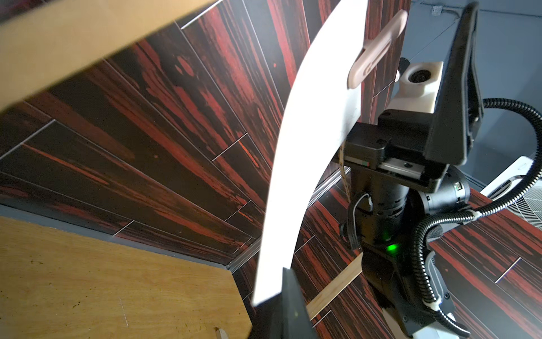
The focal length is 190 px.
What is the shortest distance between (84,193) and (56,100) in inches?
6.63

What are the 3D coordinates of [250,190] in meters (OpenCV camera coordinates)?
(-0.088, 0.058, 0.611)

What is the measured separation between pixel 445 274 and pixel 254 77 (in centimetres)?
79.2

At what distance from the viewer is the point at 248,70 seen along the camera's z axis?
37.3cm

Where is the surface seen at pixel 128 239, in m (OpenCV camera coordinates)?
(-0.370, 0.158, 0.470)

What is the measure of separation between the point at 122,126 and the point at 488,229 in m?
1.034

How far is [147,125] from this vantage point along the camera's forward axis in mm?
337

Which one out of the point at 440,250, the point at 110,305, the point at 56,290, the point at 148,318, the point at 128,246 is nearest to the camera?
the point at 56,290

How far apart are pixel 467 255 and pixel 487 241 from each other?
0.079 m

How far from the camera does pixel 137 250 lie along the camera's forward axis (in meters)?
0.456

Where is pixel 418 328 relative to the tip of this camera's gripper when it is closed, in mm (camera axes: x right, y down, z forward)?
(136, 92, 88)

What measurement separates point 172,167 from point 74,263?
0.710 ft

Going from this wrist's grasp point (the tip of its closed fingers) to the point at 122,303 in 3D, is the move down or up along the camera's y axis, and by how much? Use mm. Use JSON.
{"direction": "down", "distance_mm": 177}

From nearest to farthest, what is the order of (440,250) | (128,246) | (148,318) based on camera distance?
(148,318)
(128,246)
(440,250)

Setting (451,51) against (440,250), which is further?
(440,250)

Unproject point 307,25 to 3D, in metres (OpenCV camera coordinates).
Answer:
(0.059, -0.276, 0.383)

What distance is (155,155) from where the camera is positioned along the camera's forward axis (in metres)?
0.377

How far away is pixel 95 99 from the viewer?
0.920ft

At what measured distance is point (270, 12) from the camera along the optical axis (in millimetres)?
333

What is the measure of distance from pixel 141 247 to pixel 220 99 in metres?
0.407

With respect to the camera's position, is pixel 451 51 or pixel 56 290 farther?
pixel 56 290

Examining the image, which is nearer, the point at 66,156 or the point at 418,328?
the point at 418,328

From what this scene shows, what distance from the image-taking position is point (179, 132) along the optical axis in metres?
0.375

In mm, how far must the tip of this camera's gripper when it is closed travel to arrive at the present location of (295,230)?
24

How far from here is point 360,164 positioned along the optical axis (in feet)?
0.532

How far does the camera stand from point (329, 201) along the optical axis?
84.2 centimetres

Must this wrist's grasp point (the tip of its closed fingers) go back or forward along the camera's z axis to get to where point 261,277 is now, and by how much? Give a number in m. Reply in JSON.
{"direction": "back", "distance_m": 0.024}
